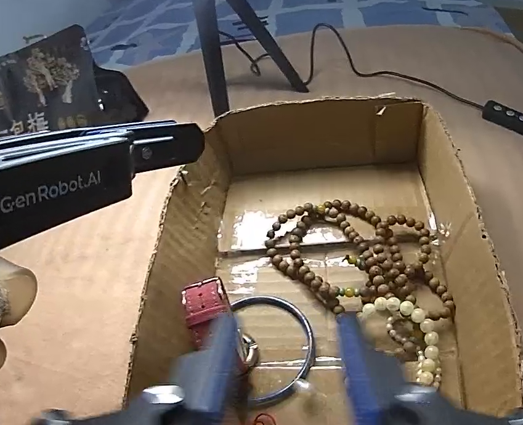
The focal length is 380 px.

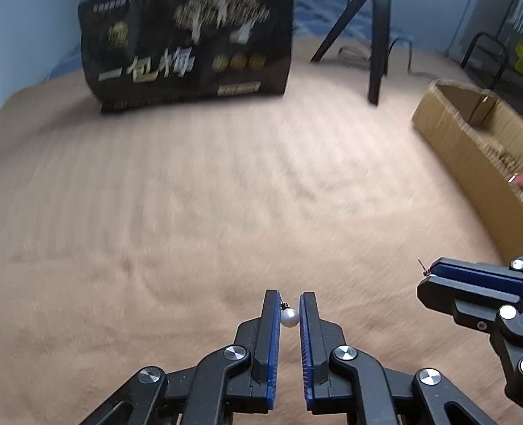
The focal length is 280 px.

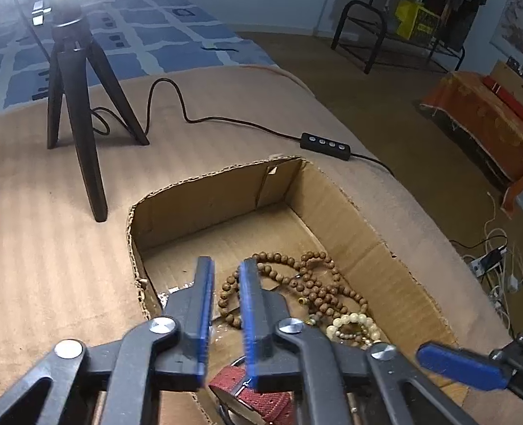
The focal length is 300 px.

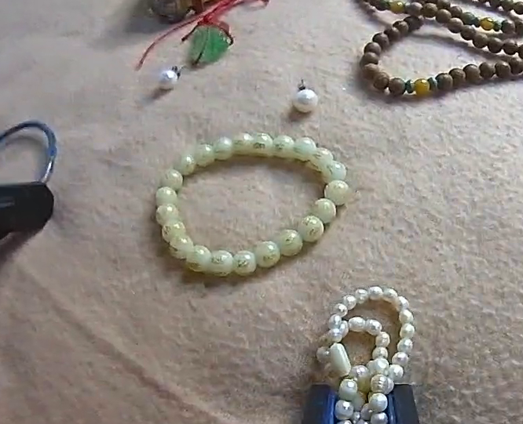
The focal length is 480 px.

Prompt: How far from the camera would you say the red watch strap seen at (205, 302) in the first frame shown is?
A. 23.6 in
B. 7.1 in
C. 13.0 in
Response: B. 7.1 in

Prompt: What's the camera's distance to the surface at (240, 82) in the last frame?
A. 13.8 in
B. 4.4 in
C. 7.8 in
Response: C. 7.8 in

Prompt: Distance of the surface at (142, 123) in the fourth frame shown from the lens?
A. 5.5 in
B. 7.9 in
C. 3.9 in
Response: B. 7.9 in

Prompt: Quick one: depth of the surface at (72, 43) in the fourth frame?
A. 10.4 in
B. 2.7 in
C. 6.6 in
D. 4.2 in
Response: A. 10.4 in

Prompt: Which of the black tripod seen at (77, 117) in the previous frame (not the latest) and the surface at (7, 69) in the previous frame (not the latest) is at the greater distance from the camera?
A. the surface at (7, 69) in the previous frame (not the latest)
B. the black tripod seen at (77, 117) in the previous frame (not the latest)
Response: A. the surface at (7, 69) in the previous frame (not the latest)

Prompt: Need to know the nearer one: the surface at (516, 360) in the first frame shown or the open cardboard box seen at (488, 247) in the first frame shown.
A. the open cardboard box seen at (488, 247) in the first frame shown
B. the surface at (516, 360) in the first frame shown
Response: B. the surface at (516, 360) in the first frame shown

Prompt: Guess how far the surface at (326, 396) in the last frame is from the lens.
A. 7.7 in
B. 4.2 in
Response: B. 4.2 in

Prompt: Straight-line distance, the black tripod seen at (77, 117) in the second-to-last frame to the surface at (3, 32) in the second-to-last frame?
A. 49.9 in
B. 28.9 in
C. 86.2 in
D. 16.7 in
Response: B. 28.9 in

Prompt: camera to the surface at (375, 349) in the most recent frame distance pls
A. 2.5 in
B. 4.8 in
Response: B. 4.8 in

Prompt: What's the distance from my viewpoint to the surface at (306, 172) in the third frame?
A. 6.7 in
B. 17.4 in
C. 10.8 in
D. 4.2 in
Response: C. 10.8 in

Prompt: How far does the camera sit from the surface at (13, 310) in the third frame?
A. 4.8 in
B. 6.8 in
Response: B. 6.8 in

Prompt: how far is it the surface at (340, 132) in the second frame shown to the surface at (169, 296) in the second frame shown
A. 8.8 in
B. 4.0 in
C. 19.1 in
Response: A. 8.8 in

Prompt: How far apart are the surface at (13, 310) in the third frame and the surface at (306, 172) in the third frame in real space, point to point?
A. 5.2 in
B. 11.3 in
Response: B. 11.3 in

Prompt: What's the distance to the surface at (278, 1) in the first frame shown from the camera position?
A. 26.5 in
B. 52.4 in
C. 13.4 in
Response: A. 26.5 in

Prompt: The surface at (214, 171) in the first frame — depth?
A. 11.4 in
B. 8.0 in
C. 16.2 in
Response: A. 11.4 in

